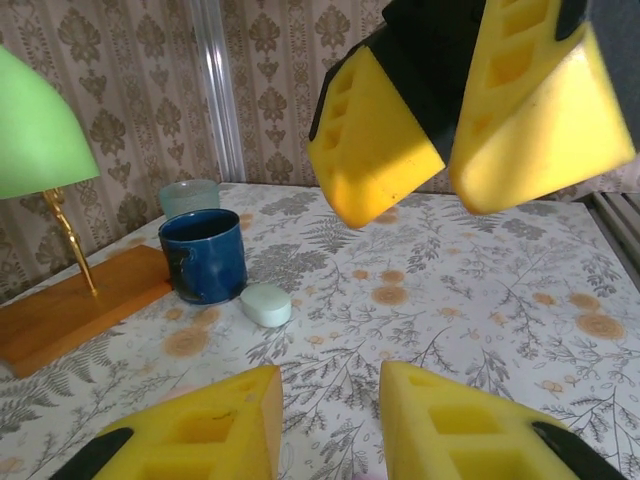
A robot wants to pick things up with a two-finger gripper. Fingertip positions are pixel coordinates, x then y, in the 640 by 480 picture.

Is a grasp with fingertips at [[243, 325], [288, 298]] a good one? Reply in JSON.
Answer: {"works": true}

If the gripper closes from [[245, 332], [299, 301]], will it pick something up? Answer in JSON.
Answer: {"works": true}

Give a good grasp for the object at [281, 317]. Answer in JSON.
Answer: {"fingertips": [[231, 326], [301, 298]]}

